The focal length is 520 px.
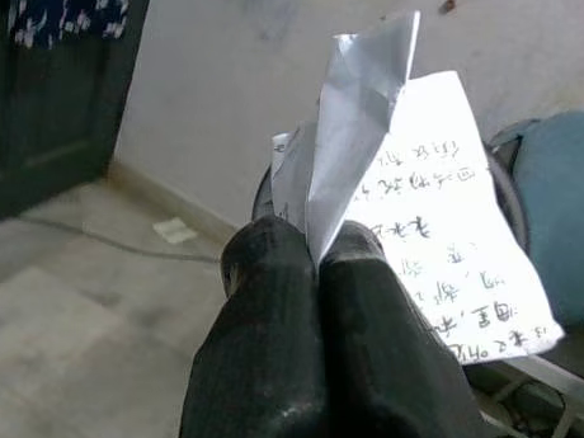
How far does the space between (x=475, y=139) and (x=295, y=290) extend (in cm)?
7.3

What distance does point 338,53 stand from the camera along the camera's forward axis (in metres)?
0.097

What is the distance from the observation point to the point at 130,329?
112.9 centimetres

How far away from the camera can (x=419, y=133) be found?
118mm

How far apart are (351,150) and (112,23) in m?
1.198

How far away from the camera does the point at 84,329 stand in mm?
1081

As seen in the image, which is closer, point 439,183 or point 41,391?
point 439,183

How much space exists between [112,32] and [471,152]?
1184mm

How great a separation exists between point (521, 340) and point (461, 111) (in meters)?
0.054

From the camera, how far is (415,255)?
0.119m

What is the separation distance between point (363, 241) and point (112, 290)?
1209 millimetres

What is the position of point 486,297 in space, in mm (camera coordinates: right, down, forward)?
(44, 18, 119)

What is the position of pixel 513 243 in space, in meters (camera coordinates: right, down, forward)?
(0.051, 0.006, 0.122)

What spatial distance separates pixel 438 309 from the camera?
0.118 meters

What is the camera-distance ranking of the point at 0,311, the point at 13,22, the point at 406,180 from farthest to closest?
the point at 0,311
the point at 13,22
the point at 406,180

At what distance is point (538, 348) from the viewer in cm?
11.9

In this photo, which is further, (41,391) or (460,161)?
(41,391)

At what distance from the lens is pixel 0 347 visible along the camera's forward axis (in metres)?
0.976

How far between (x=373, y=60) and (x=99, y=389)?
40.95 inches

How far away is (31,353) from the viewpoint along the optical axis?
0.989m

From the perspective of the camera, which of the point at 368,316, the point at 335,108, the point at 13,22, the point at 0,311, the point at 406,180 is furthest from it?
the point at 0,311

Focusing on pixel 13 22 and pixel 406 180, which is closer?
pixel 406 180

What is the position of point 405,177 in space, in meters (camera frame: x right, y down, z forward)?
(0.025, -0.009, 0.118)
